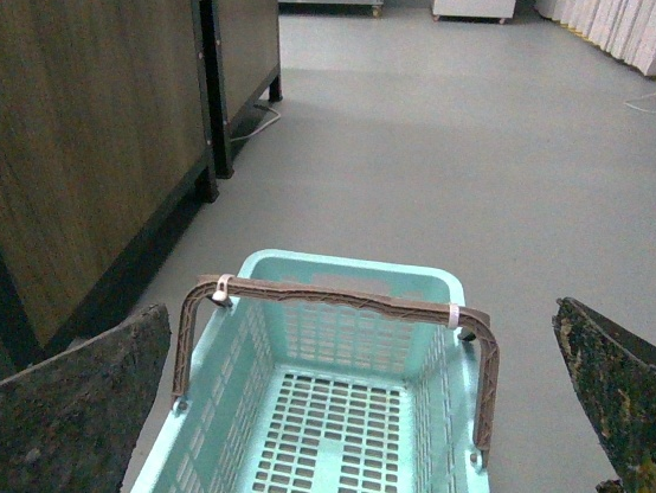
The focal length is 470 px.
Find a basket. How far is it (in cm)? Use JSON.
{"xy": [316, 385], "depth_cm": 68.9}
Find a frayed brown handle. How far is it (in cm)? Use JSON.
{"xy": [403, 309], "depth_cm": 39.6}
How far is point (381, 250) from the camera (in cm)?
96.2
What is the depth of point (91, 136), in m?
0.659
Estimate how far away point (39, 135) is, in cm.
55.7
